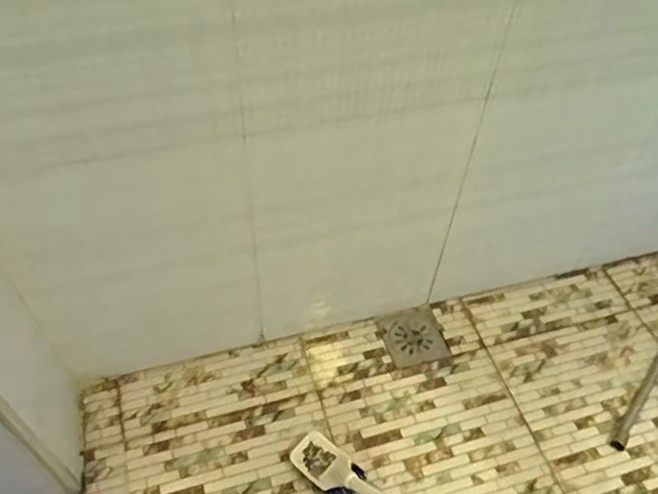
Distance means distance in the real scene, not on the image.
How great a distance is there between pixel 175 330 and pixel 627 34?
76.0 centimetres

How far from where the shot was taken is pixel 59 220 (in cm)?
69.2

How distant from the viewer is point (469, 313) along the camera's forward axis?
1059 mm

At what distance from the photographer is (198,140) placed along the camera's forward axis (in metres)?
0.647

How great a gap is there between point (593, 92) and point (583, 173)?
0.207m

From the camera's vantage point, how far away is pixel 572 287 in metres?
1.099

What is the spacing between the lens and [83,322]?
33.08 inches

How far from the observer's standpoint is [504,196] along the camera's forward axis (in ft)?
3.056

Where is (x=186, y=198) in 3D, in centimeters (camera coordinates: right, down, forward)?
(-17.3, -5.9, 71.6)

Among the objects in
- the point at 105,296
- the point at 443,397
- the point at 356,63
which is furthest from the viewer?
the point at 443,397

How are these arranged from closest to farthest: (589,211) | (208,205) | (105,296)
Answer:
(208,205) → (105,296) → (589,211)

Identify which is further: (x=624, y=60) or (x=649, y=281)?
(x=649, y=281)

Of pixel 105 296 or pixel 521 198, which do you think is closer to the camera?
pixel 105 296

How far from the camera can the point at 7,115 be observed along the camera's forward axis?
55.8 cm

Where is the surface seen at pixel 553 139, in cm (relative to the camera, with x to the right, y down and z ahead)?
(32.7, -15.6, 85.7)

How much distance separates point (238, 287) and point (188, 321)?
0.349ft

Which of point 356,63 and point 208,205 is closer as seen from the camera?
point 356,63

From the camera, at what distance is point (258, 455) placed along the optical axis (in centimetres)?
88.2

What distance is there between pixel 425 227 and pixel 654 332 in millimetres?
473

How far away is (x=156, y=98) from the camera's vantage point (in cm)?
58.9

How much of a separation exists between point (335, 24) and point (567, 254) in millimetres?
728

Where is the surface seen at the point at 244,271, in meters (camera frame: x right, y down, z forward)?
(-0.124, 0.035, 0.856)

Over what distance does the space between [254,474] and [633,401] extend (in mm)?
618
